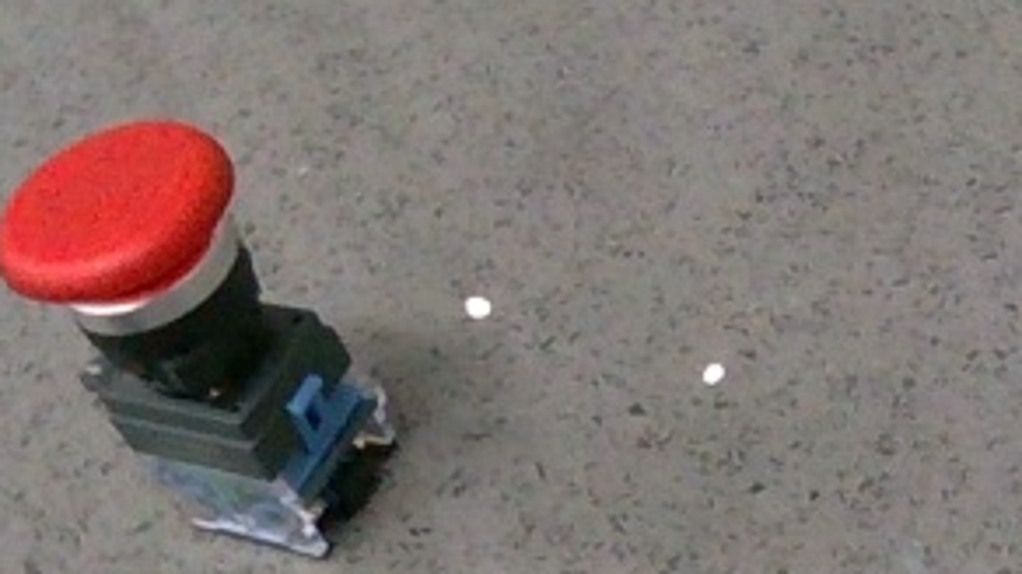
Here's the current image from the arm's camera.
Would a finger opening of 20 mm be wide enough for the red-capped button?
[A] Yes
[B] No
B
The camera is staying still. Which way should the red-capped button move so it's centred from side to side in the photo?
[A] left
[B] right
B
